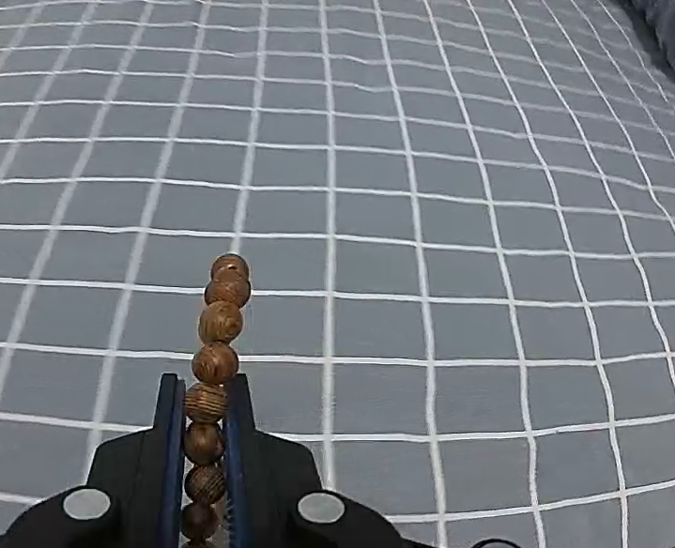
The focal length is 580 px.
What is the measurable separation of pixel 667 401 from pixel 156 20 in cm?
45.0

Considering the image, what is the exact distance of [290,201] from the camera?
32.2 cm

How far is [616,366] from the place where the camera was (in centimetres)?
28.7

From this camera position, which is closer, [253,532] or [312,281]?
[253,532]

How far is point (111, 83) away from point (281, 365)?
239mm

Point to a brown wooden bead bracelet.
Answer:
[222, 322]

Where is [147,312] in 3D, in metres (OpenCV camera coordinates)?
(-0.089, 0.018, 0.263)

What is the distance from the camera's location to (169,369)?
0.25 m

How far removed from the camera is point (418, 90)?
1.345 feet

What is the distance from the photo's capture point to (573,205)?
1.178 ft

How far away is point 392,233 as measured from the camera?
0.32 meters

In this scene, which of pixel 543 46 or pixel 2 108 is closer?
pixel 2 108

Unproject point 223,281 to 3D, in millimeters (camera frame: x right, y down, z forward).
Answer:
(-23, 2, 115)

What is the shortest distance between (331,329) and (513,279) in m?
0.11

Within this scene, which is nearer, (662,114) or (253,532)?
(253,532)

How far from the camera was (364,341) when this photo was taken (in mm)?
275

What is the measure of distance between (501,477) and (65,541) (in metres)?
0.23

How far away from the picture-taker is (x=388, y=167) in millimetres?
352
